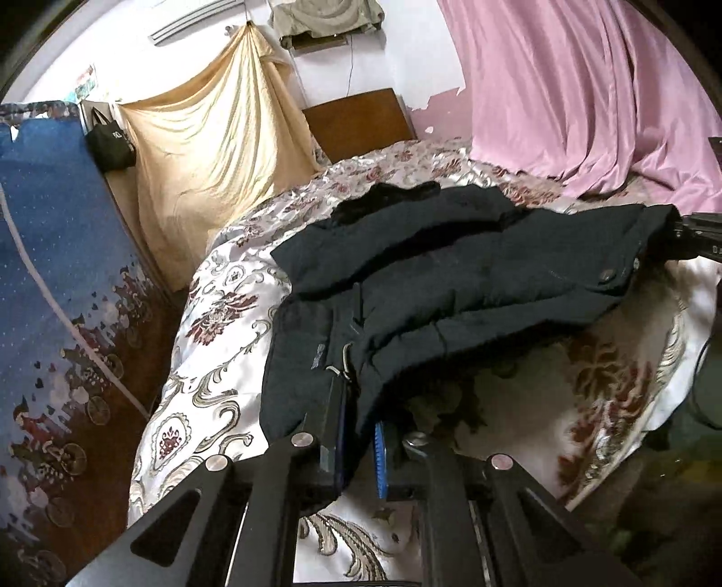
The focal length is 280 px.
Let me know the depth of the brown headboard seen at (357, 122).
1647 mm.
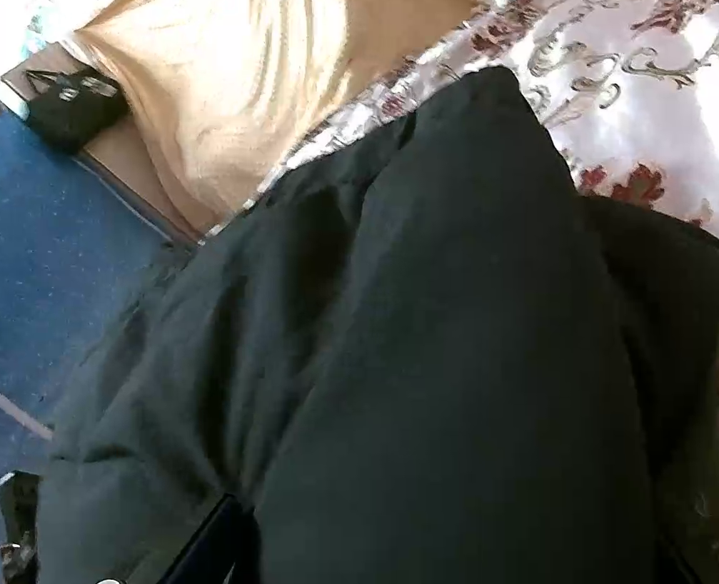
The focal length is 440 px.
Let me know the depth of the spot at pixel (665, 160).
146 mm.
